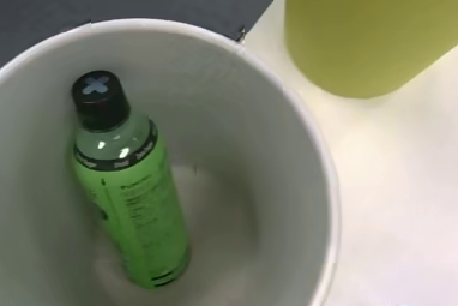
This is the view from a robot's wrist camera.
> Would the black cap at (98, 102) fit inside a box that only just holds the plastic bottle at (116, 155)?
yes
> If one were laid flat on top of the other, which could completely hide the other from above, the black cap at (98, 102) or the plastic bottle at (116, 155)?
the plastic bottle
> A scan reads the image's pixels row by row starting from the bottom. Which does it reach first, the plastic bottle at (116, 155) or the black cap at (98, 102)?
the plastic bottle
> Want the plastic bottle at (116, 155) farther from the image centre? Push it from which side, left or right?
right
